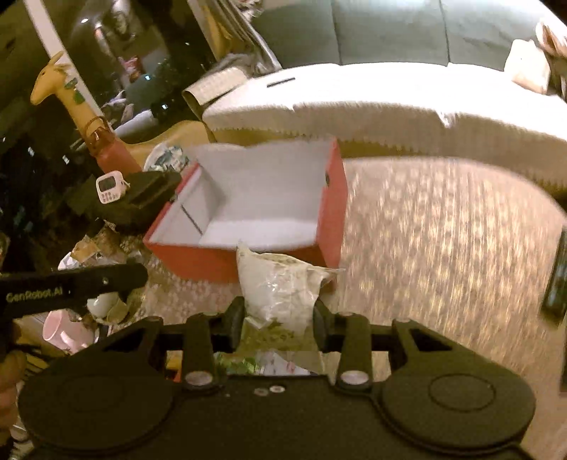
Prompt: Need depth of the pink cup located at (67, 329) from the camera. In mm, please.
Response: Approximately 370 mm.

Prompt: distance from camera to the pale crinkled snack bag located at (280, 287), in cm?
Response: It's 13.3 cm away.

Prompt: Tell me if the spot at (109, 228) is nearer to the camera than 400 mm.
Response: no

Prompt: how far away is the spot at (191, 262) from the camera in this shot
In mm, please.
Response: About 378 mm from the camera.

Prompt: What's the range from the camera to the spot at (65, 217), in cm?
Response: The camera is 204.0 cm from the spot at (65, 217).

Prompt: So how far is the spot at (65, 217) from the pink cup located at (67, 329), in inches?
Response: roughly 96.6 in

